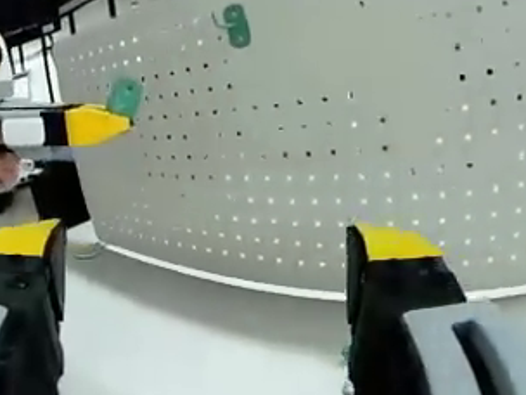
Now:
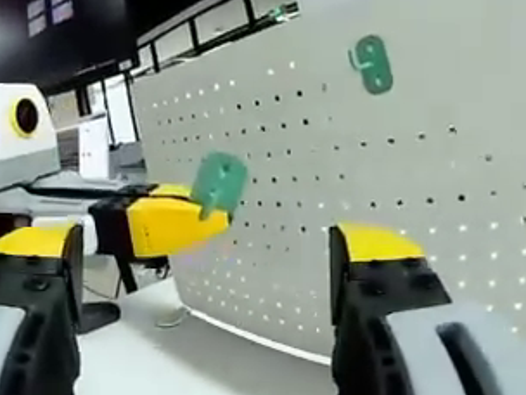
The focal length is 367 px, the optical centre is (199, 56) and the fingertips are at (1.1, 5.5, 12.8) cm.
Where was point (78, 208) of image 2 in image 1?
[33, 114]
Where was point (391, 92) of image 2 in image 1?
[252, 46]
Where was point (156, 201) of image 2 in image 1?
[83, 109]
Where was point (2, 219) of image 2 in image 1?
out of view
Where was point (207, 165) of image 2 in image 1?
[116, 87]
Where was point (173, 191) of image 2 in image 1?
[94, 106]
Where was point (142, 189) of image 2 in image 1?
[67, 104]
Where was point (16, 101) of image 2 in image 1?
out of view
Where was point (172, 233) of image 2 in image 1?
[92, 127]
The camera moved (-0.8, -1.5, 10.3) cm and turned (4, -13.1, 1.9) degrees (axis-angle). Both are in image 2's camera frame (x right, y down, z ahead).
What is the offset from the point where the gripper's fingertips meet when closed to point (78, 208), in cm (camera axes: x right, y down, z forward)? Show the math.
Match in image 1: (33, 114)
Lens distortion: too large to triangulate
Estimated depth: about 16.5 cm
Right of the camera: about -6.0 cm
Down from the camera: about 7.6 cm
Offset = (right, down, depth) - fingertips = (-6.0, 7.6, 16.5) - (1.1, 5.5, 12.8) = (-7.1, 2.1, 3.7) cm
Between the fingers? no
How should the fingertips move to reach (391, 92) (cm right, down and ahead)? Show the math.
Match in image 1: (252, 46)
Lens distortion: too large to triangulate
Estimated depth: about 24.6 cm
Right of the camera: about 14.4 cm
Down from the camera: about 2.7 cm
Offset = (right, down, depth) - fingertips = (14.4, 2.7, 24.6) - (1.1, 5.5, 12.8) = (13.3, -2.8, 11.8) cm
Between the fingers? no
